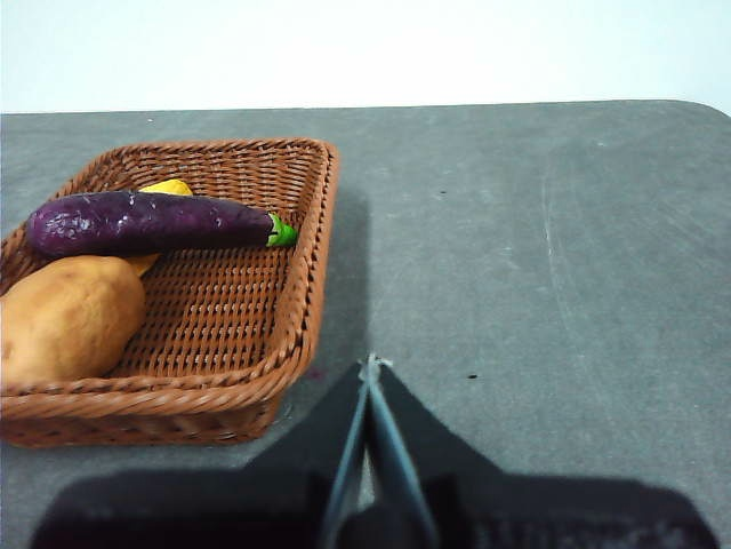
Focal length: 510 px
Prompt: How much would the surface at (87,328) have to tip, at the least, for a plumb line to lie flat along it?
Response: Approximately 26°

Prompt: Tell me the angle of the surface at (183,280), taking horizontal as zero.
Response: Approximately 0°

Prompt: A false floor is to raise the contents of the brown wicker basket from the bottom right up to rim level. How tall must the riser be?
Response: Approximately 52 millimetres

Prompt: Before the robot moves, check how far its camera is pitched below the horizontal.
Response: Approximately 35°

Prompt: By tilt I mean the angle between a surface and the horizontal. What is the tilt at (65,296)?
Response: Approximately 19°

